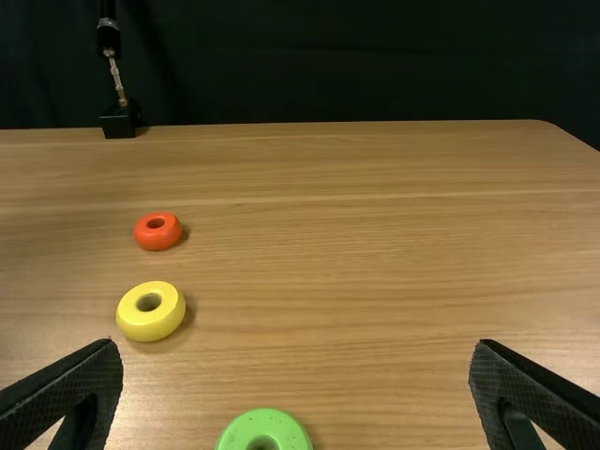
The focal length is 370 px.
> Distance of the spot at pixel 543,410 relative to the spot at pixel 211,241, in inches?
roughly 12.5 inches
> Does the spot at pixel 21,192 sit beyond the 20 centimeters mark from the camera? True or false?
true
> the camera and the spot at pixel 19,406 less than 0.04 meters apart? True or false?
false
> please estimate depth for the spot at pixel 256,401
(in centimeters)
roughly 22.9 centimeters
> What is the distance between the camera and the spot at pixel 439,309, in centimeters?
roughly 28.8 centimeters
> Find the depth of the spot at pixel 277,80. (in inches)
roughly 25.3 inches
